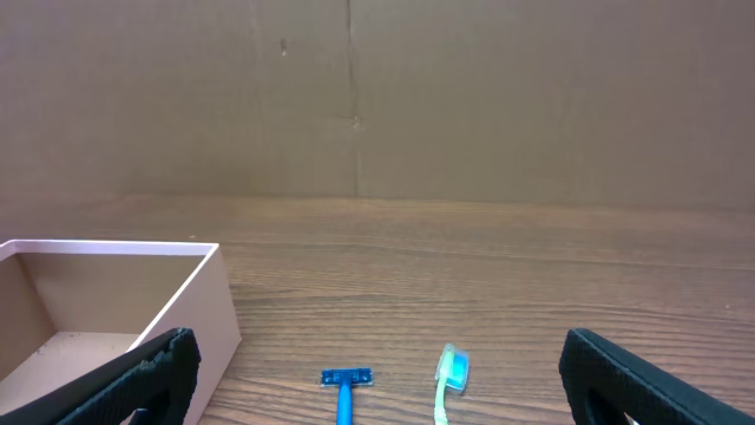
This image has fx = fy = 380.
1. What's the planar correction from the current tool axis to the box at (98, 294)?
0.252 m to the left / 0.141 m down
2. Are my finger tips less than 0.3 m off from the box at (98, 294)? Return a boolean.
False
